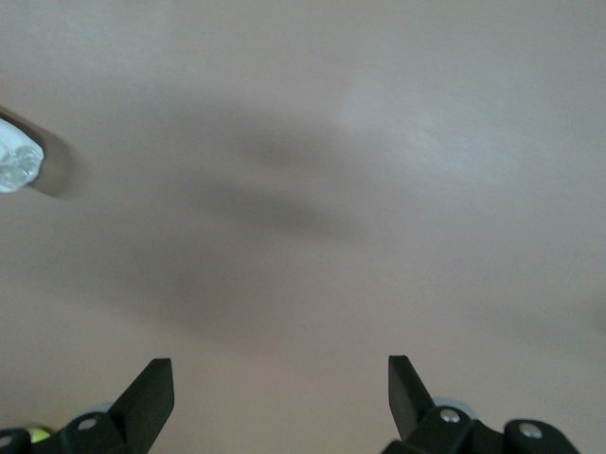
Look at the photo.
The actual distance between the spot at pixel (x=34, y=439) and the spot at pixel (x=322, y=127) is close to 60 centimeters.
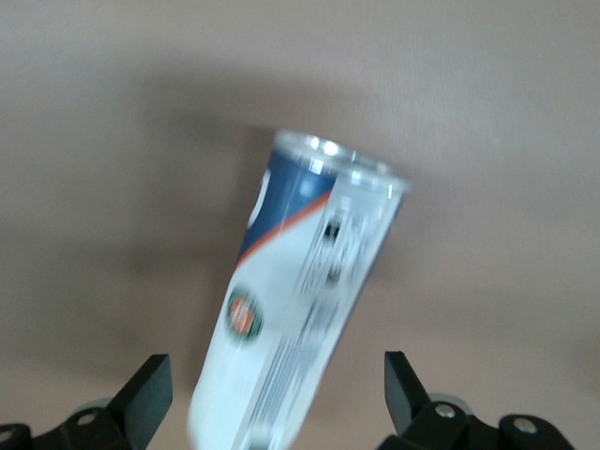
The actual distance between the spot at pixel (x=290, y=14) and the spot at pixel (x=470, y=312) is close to 23 centimeters.
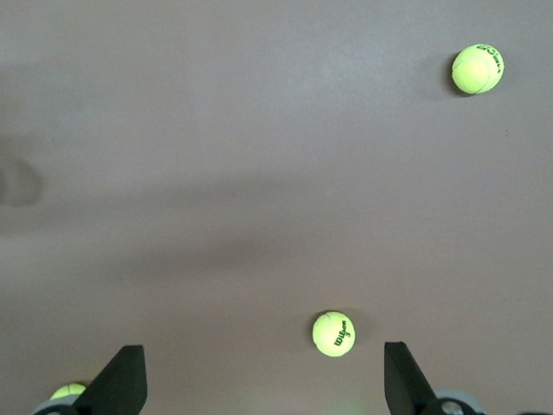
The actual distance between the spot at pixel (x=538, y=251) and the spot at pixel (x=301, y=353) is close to 43 centimeters.
